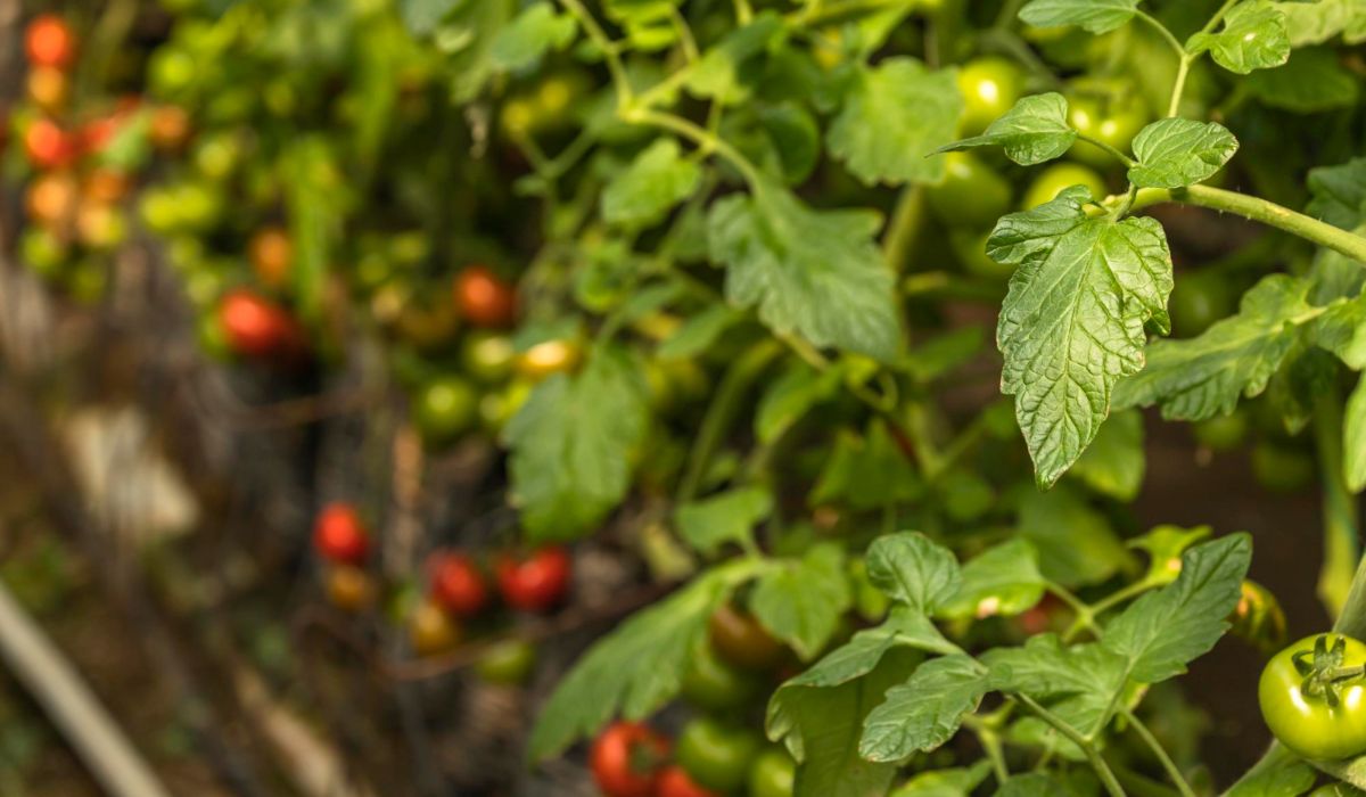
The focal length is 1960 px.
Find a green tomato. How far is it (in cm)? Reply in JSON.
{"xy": [1105, 120], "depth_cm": 83.5}
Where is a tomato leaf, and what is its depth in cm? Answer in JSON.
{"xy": [1075, 318], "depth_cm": 64.1}
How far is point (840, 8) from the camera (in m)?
0.912
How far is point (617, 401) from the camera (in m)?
0.974
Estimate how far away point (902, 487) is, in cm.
93.4
